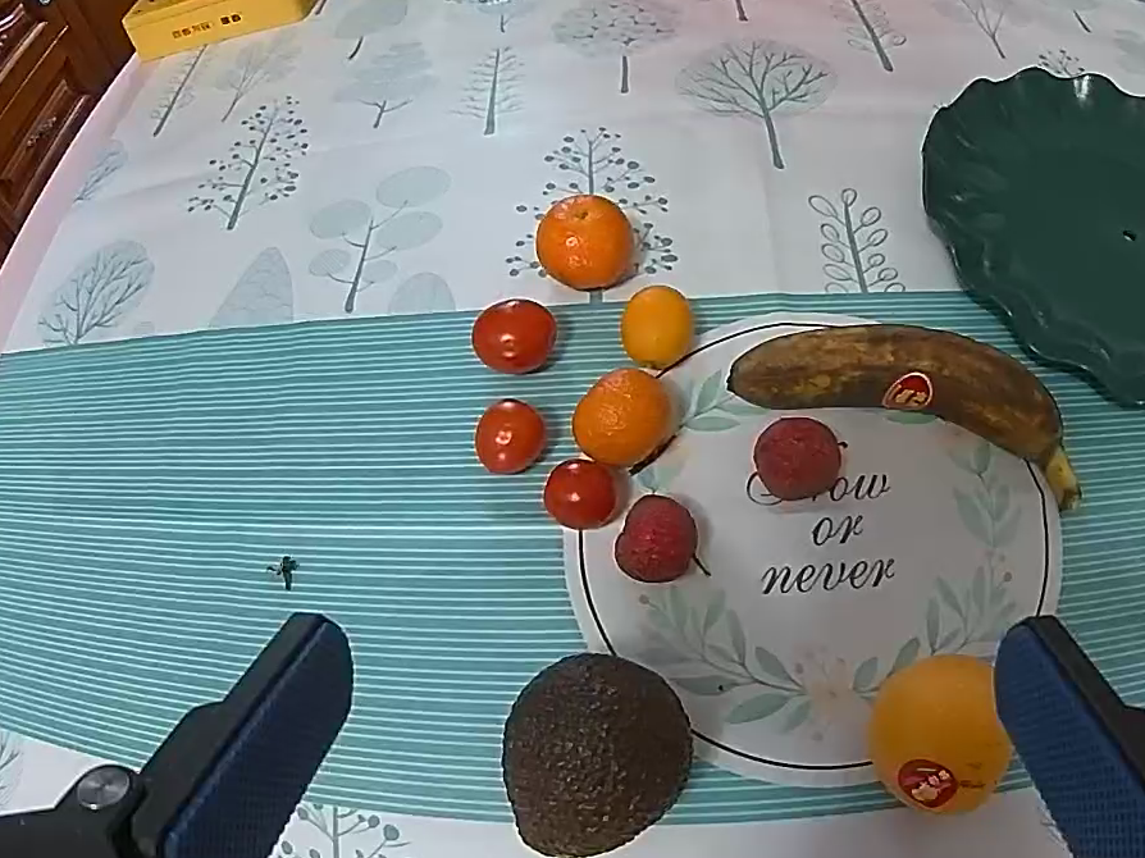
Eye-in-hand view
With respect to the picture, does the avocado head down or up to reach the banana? up
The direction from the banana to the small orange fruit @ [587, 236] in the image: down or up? up
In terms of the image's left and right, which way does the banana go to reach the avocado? left
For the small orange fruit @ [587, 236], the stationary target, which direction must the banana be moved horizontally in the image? left
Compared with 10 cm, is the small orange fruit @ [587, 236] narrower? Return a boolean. True
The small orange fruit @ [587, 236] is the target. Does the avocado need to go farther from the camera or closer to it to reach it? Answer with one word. farther
